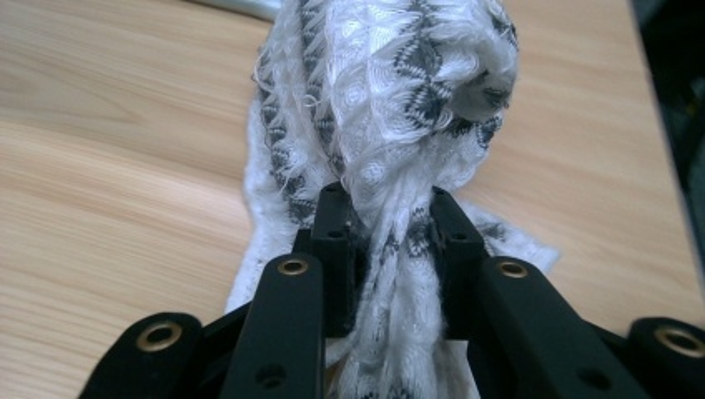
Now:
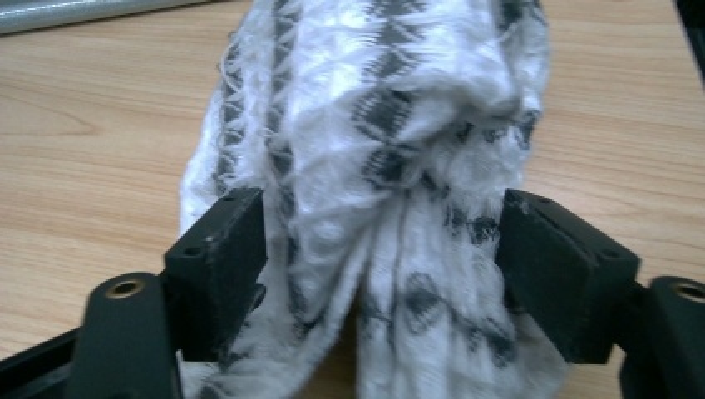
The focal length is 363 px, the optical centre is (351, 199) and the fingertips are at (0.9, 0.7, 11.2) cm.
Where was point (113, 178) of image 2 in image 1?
[147, 165]
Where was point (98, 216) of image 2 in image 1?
[134, 199]
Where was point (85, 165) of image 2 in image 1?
[125, 150]
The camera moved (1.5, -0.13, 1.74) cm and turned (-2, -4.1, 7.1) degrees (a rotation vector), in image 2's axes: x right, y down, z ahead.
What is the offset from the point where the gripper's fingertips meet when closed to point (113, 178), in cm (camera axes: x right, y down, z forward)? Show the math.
Match in image 1: (147, 165)
Lens distortion: small
Corrected for the turn = (147, 165) rotated by (2, 4.1, -7.1) degrees = (176, 177)
Shift in x = 176 - 113 = 63 px
Pixels from centre = 176 - 351 = -175 px
Depth = (focal length * move right - pixels from centre * move ahead) / shift = (363 * 1.5 - (-175) * 1.74) / 63 = (544.5 - (-304.5)) / 63 = 849 / 63 = 13.5 cm
Right of the camera = (x - centre x) * depth / focal length = (113 - 351) * 13.5 / 363 = -8.9 cm
Down from the camera = (y - centre y) * depth / focal length = (178 - 199) * 13.5 / 363 = -0.8 cm
Offset = (right, down, depth) - fingertips = (-8.9, -0.8, 13.5) - (0.9, 0.7, 11.2) = (-9.8, -1.5, 2.3) cm
If I closed now, would that point be between the fingertips? no
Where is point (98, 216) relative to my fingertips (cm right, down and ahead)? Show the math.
Match in image 1: (134, 199)
Lens distortion: small
Corrected for the turn = (134, 199) rotated by (2, 4.1, -7.1) degrees = (169, 211)
Shift in x = 169 - 98 = 71 px
Pixels from centre = 169 - 351 = -182 px
Depth = (focal length * move right - pixels from centre * move ahead) / shift = (363 * 1.5 - (-182) * 1.74) / 71 = (544.5 - (-316.68)) / 71 = 861.18 / 71 = 12.1 cm
Right of the camera = (x - centre x) * depth / focal length = (98 - 351) * 12.1 / 363 = -8.4 cm
Down from the camera = (y - centre y) * depth / focal length = (216 - 199) * 12.1 / 363 = 0.6 cm
Offset = (right, down, depth) - fingertips = (-8.4, 0.6, 12.1) - (0.9, 0.7, 11.2) = (-9.3, -0.1, 0.9) cm
If I closed now, would that point be between the fingertips? no
